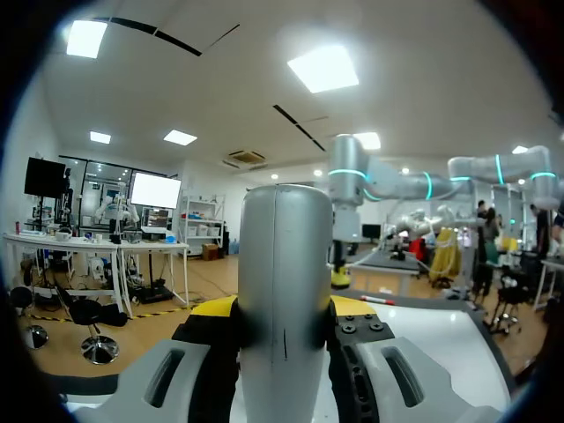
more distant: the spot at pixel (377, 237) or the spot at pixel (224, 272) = spot at pixel (377, 237)
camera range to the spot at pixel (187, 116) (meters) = 2.4
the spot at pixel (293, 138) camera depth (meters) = 3.3
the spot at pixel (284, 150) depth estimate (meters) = 3.8
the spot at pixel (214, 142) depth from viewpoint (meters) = 3.4
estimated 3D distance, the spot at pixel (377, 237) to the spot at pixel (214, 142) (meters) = 4.3
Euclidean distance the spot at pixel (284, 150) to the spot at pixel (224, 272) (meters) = 2.8
